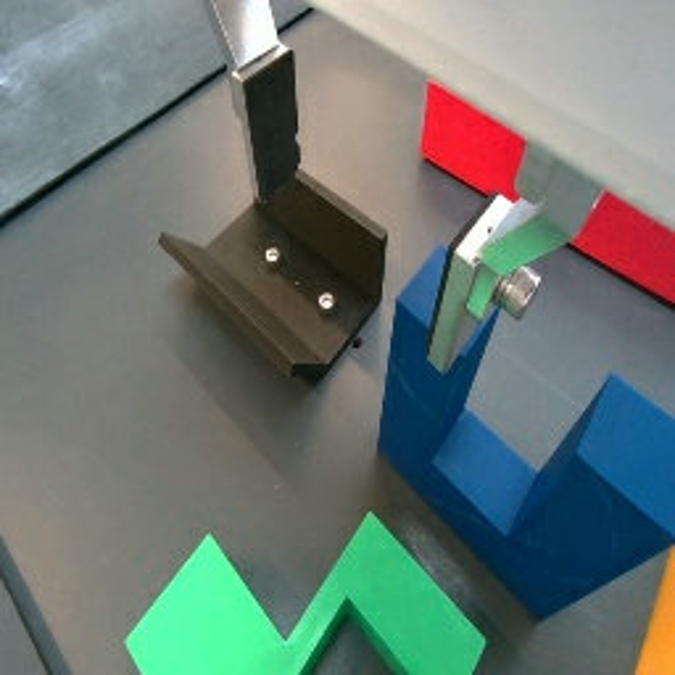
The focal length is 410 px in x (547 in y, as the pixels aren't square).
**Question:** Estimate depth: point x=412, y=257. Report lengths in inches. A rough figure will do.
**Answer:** Somewhere near 12in.

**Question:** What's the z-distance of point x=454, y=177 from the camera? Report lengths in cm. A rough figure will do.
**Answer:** 34cm, roughly.

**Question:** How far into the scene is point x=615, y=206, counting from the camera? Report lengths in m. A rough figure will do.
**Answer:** Depth: 0.27m.

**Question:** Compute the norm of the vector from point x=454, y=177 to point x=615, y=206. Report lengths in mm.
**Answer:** Around 116mm.

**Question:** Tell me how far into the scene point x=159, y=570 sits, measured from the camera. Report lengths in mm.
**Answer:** 208mm or so.

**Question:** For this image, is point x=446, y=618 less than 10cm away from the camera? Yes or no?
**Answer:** no

